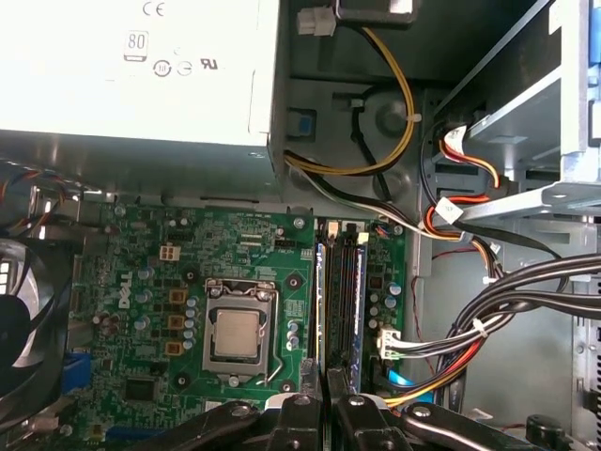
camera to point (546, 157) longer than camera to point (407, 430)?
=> Yes.
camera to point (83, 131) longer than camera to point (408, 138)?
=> No.
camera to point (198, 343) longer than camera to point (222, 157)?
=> Yes.
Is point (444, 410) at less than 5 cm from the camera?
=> No.
